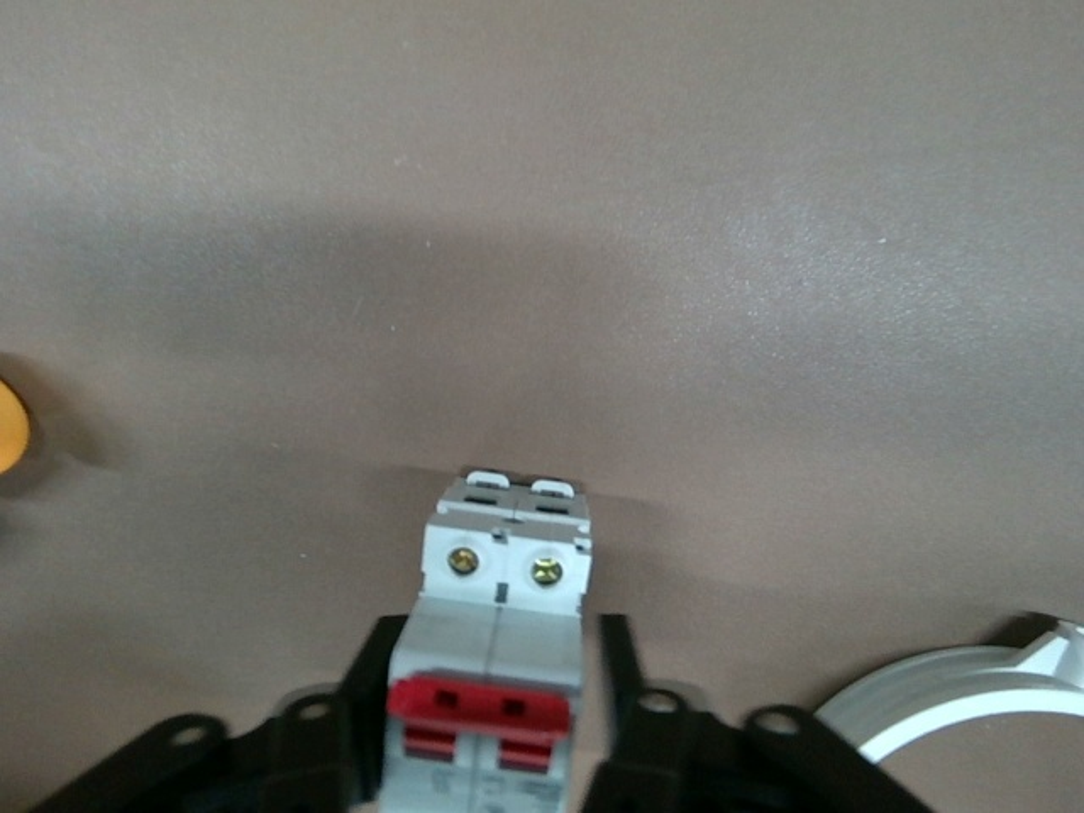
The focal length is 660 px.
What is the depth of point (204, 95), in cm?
15.9
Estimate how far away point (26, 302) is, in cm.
17.1
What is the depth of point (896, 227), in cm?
15.9
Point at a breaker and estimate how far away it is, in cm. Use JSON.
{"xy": [486, 661], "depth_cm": 12.0}
